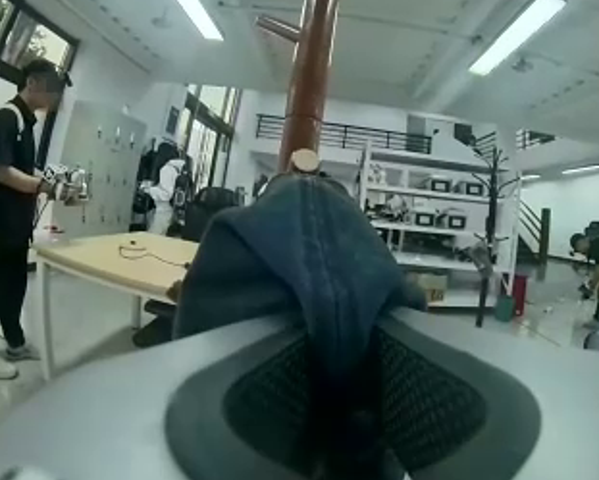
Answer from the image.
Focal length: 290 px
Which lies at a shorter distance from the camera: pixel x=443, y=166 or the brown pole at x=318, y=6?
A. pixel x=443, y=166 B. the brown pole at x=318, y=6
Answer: B.
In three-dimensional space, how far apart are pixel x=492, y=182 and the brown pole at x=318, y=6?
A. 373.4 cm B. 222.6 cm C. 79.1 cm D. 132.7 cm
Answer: B.
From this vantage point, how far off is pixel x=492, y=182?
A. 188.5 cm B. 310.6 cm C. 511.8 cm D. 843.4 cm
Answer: A.
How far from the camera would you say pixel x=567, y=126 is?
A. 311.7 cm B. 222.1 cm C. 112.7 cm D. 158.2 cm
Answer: A.
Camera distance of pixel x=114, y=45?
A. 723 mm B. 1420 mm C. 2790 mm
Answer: C.
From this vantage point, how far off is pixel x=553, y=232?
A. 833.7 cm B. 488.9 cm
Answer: B.
